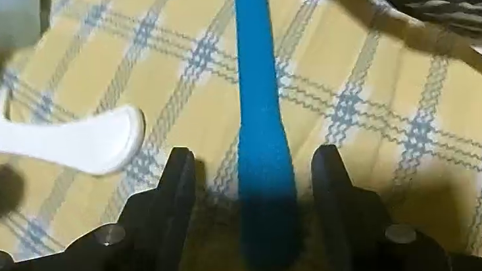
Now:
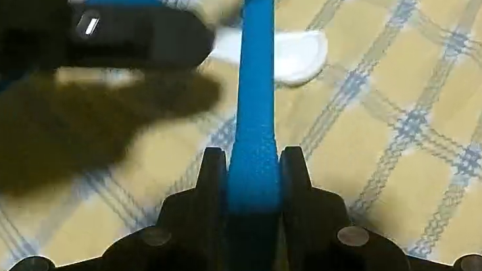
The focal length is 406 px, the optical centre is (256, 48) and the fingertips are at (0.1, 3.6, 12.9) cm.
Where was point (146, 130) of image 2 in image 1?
out of view
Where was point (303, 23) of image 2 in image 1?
[94, 101]
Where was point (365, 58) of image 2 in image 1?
[154, 131]
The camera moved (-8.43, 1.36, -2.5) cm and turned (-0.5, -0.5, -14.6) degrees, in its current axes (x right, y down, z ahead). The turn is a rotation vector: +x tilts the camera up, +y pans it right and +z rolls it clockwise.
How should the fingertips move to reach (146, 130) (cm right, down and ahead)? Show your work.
Match in image 1: out of view, so can't triangulate
Depth ≈ 15.1 cm
Right of the camera ≈ -4.2 cm
Down from the camera ≈ 3.2 cm
Offset = (right, down, depth) - fingertips = (-4.2, 3.2, 15.1) - (0.1, 3.6, 12.9) = (-4.3, -0.4, 2.2) cm
Would closing now pinch that exact spot? no
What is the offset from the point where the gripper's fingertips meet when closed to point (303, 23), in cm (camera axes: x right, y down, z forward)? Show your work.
Match in image 1: (94, 101)
Lens distortion: significant, but it mostly cancels in the depth
Without the rotation = (94, 101) rotated by (0.5, 0.5, 14.6) degrees = (91, 55)
Parallax in x = 91 - 303 = -212 px
Pixels from centre = 91 - 256 = -165 px
Depth = (focal length * move right - pixels from centre * move ahead) / parallax = (406 * (-8.43) - (-165) * (-2.5)) / (-212) = (-3422.58 - 412.5) / (-212) = -3835.08 / (-212) = 18.1 cm
Right of the camera = (x - centre x) * depth / focal length = (303 - 256) * 18.1 / 406 = 2.1 cm
Down from the camera = (y - centre y) * depth / focal length = (23 - 48) * 18.1 / 406 = -1.1 cm
Offset = (right, down, depth) - fingertips = (2.1, -1.1, 18.1) - (0.1, 3.6, 12.9) = (2.0, -4.7, 5.2) cm
Would closing now pinch that exact spot? no
